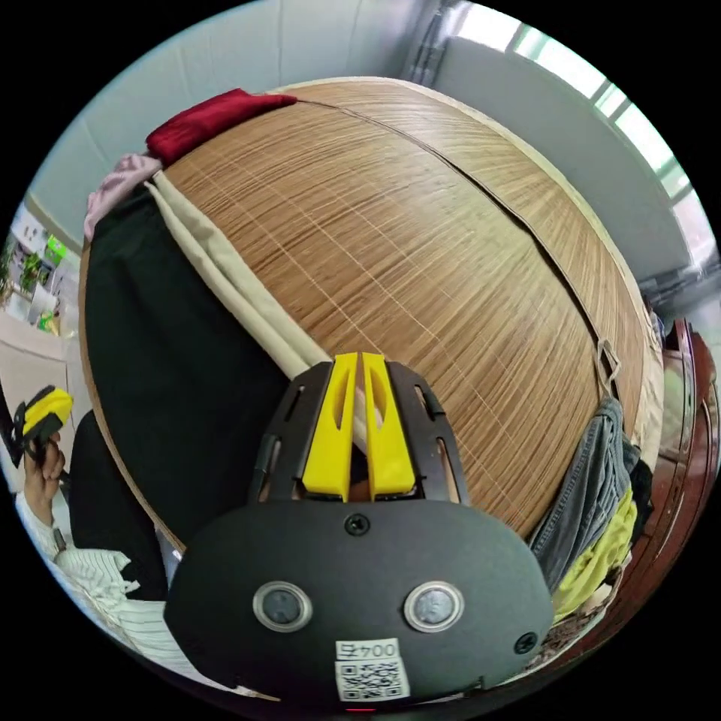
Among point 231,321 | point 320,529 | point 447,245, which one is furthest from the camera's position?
point 447,245

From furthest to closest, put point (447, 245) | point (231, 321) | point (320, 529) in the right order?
1. point (447, 245)
2. point (231, 321)
3. point (320, 529)

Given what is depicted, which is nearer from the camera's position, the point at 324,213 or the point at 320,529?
the point at 320,529

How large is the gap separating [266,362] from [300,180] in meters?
0.28

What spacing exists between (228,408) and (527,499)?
42.6cm

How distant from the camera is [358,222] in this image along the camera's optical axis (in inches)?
9.38

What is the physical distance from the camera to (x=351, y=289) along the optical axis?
0.738ft

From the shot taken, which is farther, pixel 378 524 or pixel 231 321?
pixel 231 321

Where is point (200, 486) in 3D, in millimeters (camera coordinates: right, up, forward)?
(-180, -135, 167)

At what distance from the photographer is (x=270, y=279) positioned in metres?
0.22

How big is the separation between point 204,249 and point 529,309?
467mm

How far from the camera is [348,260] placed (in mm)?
229

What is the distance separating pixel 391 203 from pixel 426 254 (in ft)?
0.32

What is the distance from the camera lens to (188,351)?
185 millimetres

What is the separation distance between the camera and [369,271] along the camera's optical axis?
231mm

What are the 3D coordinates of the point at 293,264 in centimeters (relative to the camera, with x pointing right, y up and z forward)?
(-8.0, 11.7, 22.1)

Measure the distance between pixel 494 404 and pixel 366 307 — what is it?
198 millimetres

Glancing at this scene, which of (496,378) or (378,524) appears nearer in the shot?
(378,524)

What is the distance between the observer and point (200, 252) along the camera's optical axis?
18.6cm

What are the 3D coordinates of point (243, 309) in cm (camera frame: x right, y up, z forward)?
(-11.8, 5.6, 18.6)

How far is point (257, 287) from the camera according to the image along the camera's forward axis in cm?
19.9

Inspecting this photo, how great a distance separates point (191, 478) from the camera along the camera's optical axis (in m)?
0.17

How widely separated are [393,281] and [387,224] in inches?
3.61
